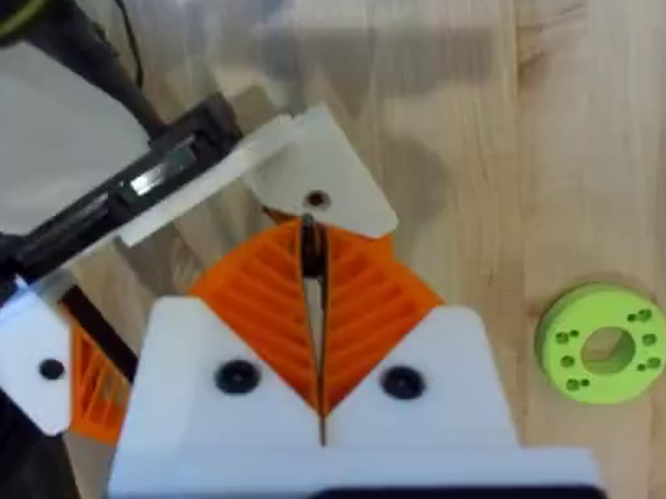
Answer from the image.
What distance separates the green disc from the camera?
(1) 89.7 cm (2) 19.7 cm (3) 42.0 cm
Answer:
3
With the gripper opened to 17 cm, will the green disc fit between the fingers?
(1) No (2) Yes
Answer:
2
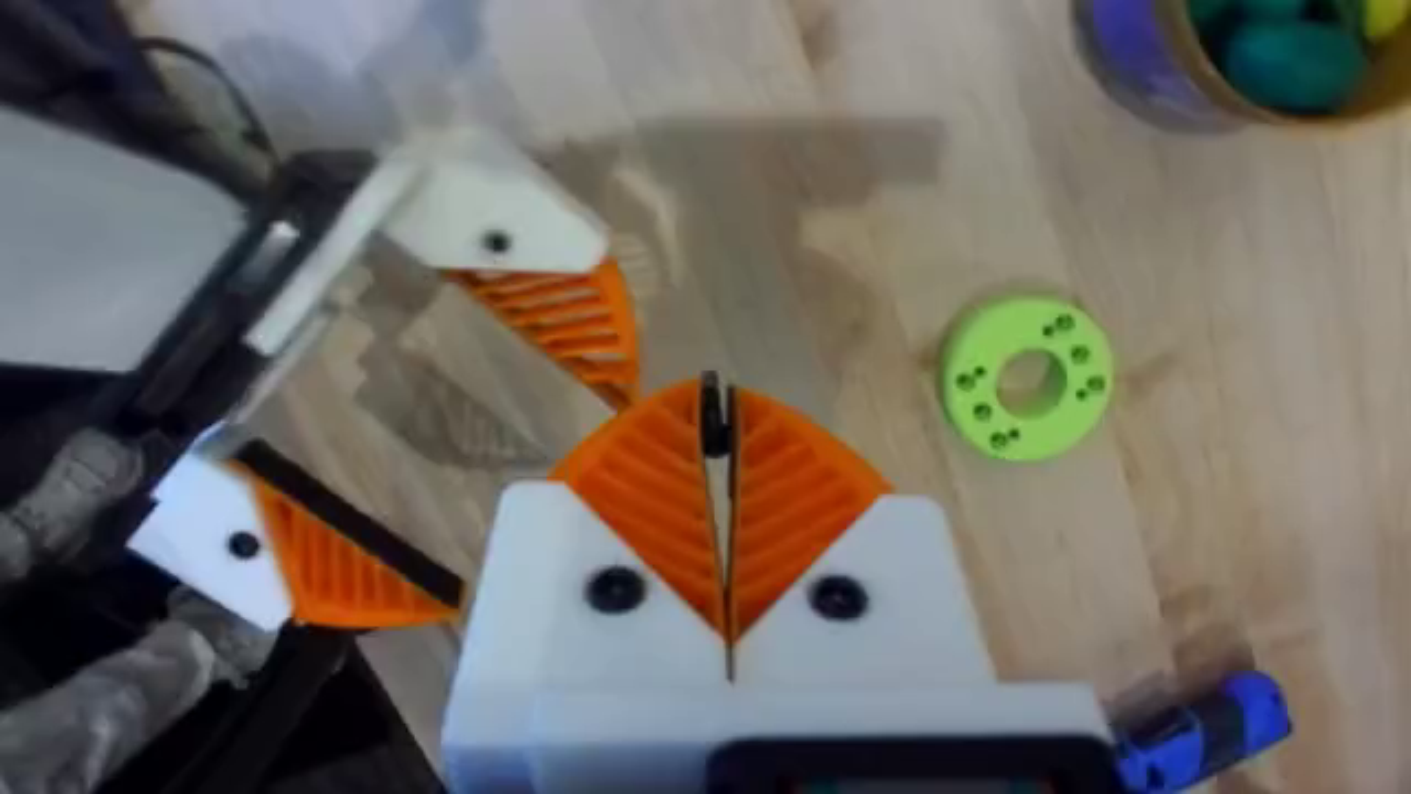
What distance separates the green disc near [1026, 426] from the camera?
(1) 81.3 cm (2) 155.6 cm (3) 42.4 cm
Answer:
3
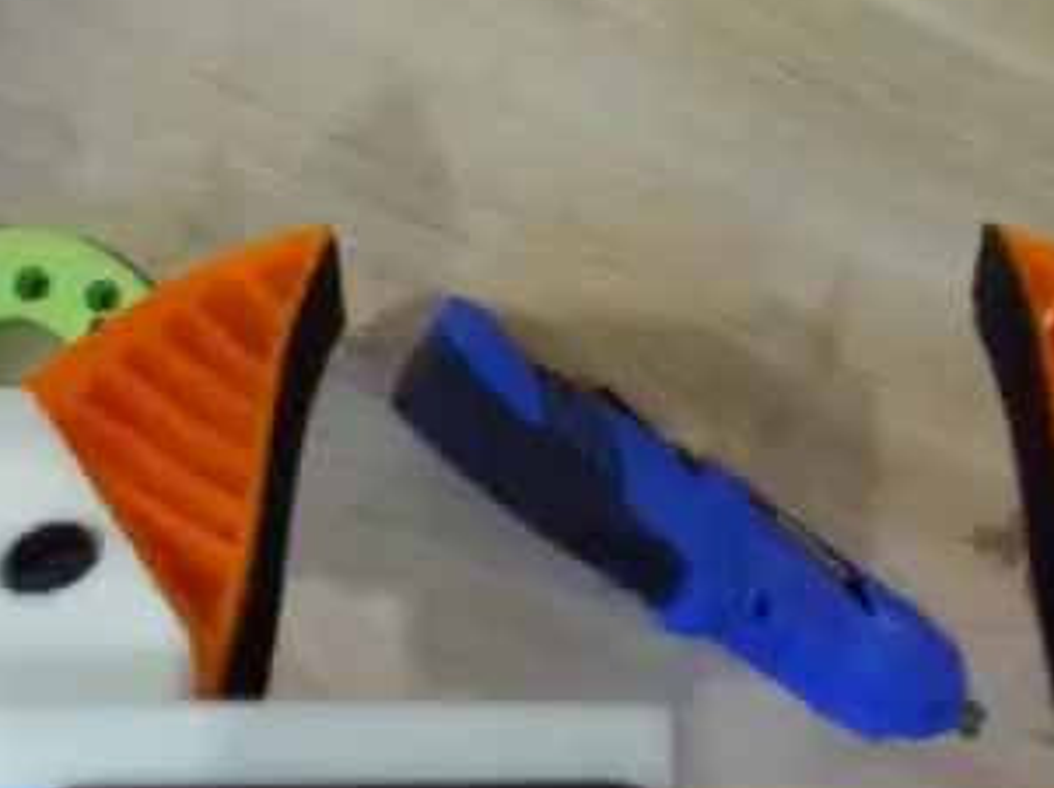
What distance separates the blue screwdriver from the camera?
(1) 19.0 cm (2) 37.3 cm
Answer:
2
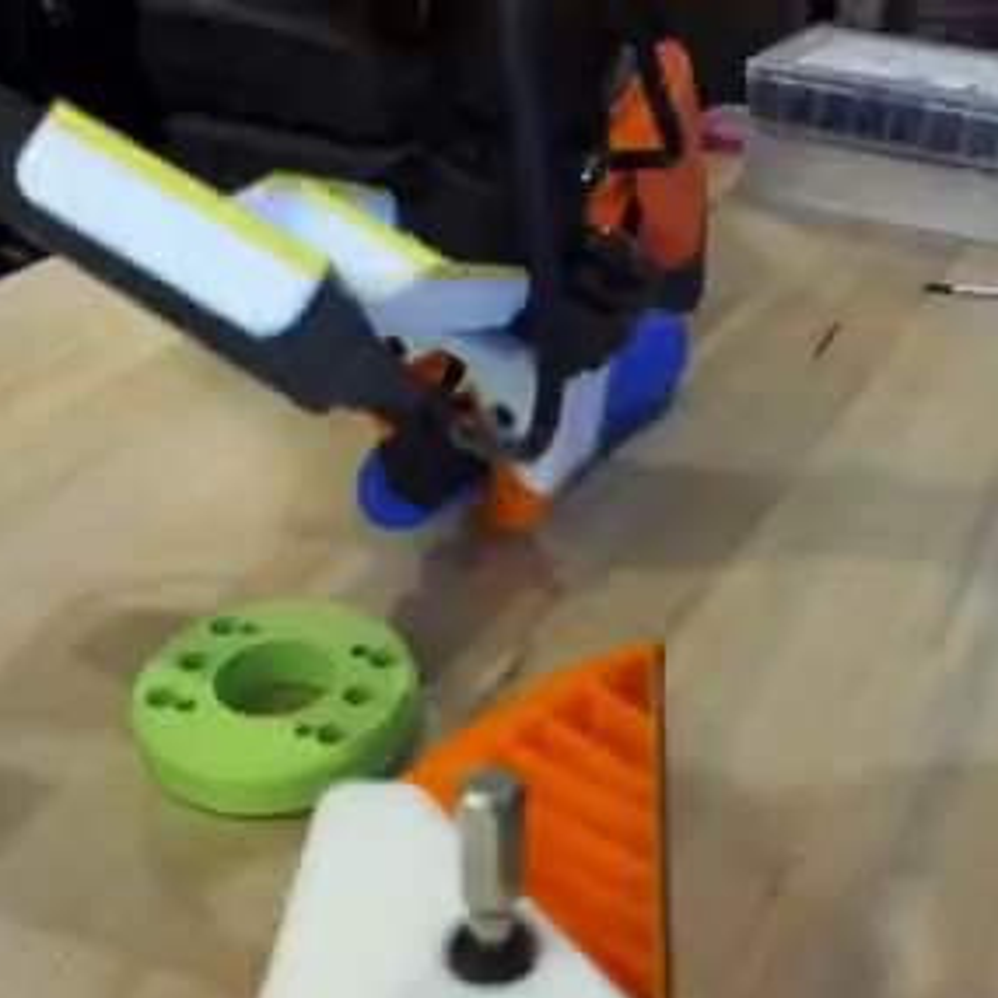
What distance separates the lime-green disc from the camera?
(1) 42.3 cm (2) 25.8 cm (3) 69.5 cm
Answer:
1
